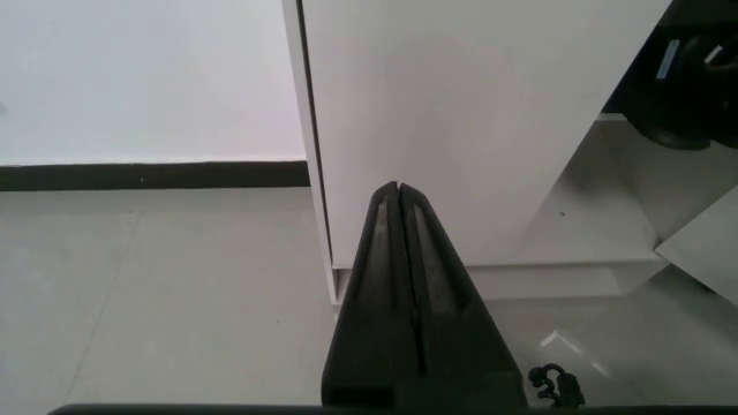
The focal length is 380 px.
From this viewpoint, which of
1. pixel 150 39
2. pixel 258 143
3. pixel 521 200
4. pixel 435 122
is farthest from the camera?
pixel 258 143

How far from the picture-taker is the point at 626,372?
53.9 cm

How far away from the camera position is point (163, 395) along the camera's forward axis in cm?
50.1

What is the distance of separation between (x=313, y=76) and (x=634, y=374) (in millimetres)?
608

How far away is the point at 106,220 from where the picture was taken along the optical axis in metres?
0.65

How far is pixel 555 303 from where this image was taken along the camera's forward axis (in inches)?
23.37

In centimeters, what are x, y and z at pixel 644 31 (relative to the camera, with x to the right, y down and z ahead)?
(18.4, -11.9, 24.3)

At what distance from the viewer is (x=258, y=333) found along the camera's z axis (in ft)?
1.81

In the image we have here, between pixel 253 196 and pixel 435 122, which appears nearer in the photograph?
pixel 435 122

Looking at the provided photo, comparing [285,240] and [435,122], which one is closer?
[435,122]

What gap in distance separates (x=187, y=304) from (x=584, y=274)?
2.054 ft

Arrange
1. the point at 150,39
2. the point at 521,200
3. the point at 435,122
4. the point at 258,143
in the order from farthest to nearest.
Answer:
the point at 258,143
the point at 150,39
the point at 521,200
the point at 435,122

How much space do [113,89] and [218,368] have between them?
42.7 centimetres

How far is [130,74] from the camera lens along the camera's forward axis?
1.725 ft

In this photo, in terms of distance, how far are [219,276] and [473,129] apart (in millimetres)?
467

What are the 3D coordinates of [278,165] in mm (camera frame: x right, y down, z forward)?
(-150, -82, 656)

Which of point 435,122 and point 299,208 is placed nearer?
point 435,122

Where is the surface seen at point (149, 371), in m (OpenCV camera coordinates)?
(-0.298, 0.221, 0.519)

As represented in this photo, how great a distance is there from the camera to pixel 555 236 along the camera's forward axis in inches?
19.84

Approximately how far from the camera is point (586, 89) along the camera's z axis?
0.28 meters

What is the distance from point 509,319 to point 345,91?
18.21 inches

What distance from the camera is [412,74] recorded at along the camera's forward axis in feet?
0.86

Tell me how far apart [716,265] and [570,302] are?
20.0 cm
